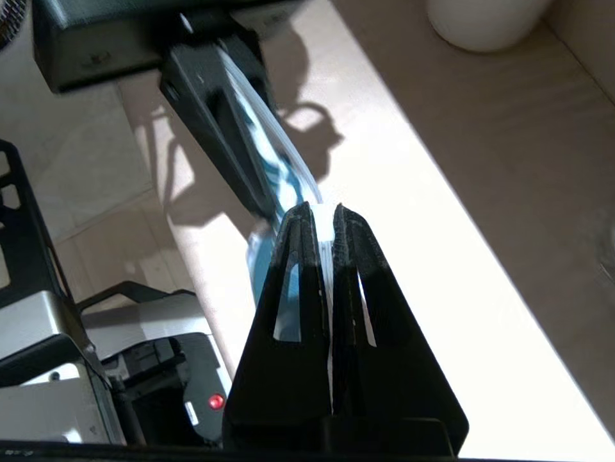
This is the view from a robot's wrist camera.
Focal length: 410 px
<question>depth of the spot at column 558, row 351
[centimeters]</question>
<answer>Roughly 27.5 centimeters</answer>
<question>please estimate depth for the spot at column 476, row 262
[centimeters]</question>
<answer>Roughly 29.6 centimeters</answer>
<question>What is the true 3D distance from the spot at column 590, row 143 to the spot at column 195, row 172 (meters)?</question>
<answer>Roughly 0.304 meters</answer>
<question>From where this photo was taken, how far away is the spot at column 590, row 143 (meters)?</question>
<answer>Roughly 0.321 meters</answer>
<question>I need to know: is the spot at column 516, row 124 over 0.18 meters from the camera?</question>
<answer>Yes</answer>
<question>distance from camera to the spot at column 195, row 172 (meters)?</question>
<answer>Roughly 0.328 meters</answer>
